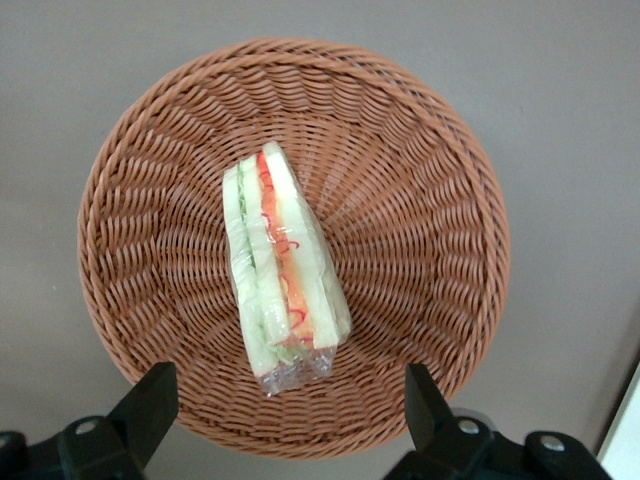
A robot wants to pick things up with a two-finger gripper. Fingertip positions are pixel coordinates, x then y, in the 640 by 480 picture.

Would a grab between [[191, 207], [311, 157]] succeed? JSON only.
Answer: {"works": false, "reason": "off_balance"}

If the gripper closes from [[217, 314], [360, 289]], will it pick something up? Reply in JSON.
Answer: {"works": true}

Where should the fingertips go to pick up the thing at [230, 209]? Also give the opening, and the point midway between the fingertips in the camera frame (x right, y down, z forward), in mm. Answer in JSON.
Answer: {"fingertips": [[219, 308], [349, 256]], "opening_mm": 81, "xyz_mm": [-22, 21, 218]}

